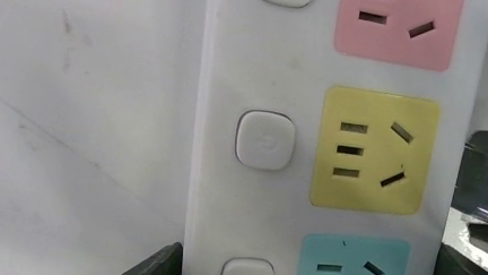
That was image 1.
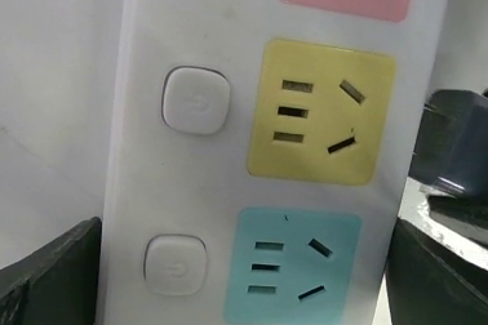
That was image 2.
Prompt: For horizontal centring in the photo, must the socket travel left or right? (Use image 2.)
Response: Left

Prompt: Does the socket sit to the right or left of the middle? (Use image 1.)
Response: Right

